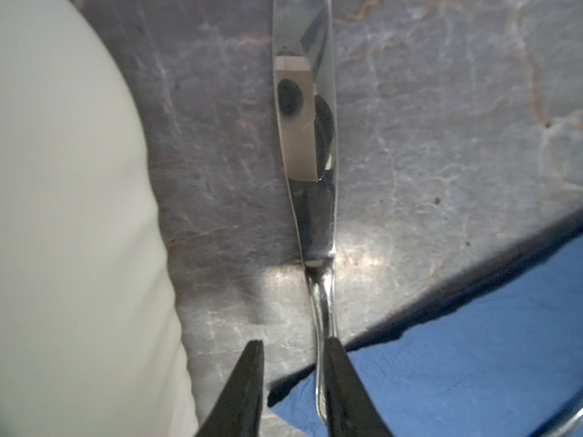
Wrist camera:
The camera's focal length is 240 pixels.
What's the distance to point (276, 168) from the camera position, in mm? Return JSON.
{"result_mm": 78}
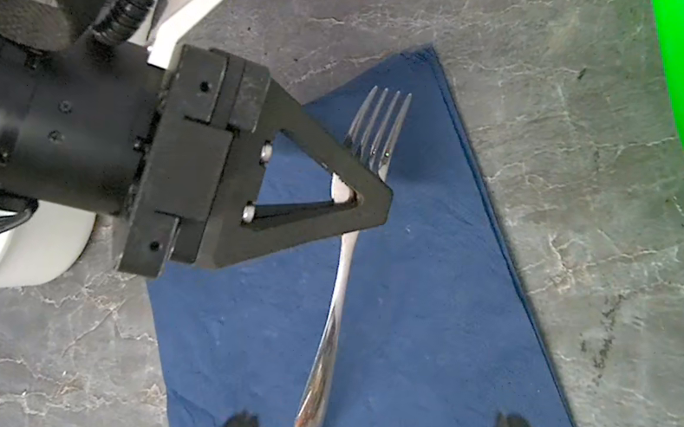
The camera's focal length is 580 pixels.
What's the distance to point (598, 132) from the camera position, in mm? Return JSON.
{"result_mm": 255}
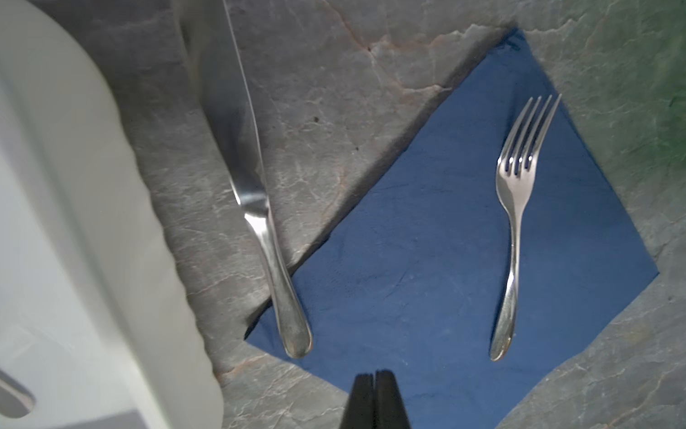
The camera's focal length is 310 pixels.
What's the distance to point (473, 257) from the camera position, in mm? Return JSON.
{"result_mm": 175}
